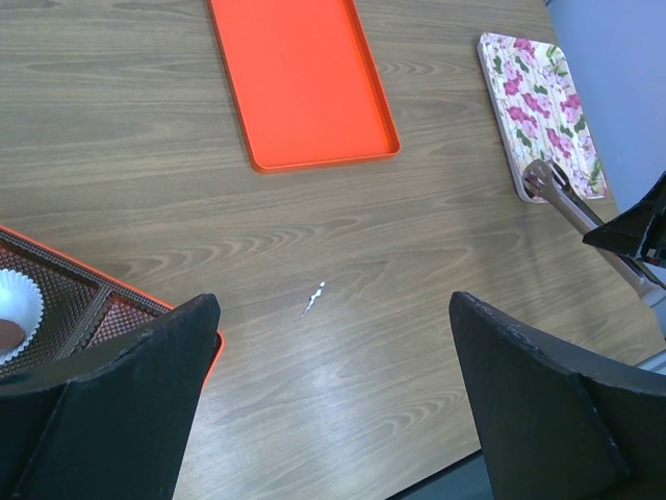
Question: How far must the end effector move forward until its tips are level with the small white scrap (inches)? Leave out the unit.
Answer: 6.8

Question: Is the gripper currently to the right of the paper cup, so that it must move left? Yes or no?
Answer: Yes

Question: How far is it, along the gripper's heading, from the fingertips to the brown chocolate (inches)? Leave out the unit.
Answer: 2.8

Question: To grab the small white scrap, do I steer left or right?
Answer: left

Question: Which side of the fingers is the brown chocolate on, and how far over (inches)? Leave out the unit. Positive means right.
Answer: -9.9

